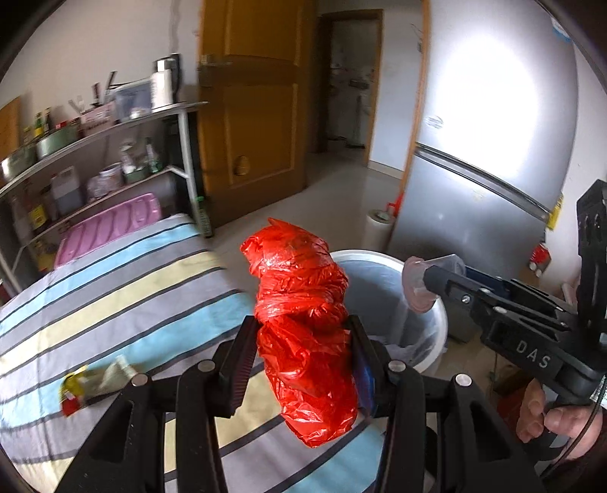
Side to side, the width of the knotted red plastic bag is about 4.0cm.
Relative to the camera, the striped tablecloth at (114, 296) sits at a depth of 24.6cm.
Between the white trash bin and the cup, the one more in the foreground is the cup.
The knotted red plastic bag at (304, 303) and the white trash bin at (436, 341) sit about 26.9cm from each other.
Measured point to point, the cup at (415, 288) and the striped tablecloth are 35.5cm apart.
